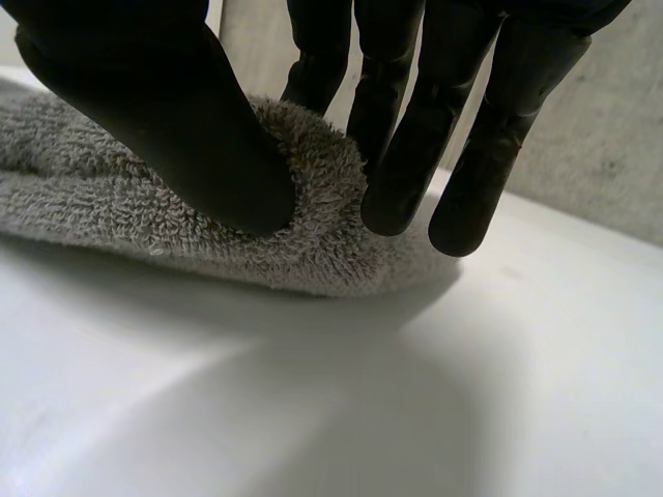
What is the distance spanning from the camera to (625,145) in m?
0.51

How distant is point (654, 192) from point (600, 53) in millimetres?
185

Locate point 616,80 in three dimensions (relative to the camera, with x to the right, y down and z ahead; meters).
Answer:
(0.357, -0.204, 0.499)

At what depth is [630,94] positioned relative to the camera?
0.49 metres

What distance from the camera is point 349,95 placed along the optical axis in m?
0.73

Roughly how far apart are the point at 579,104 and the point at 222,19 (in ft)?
2.36

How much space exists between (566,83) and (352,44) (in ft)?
1.14

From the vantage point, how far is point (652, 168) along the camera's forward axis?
49.5 centimetres

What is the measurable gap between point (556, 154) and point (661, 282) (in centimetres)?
25.3

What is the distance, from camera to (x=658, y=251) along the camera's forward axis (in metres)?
0.48

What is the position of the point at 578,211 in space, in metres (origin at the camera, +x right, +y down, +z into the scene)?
(0.340, -0.045, 0.550)

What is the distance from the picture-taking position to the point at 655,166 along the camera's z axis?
493mm

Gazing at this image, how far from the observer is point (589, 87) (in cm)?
51.6

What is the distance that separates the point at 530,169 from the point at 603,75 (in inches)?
5.46

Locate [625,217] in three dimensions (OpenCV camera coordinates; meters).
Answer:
(0.383, -0.035, 0.520)

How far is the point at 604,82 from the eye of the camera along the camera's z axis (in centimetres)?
50.6

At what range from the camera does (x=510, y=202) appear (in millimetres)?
544
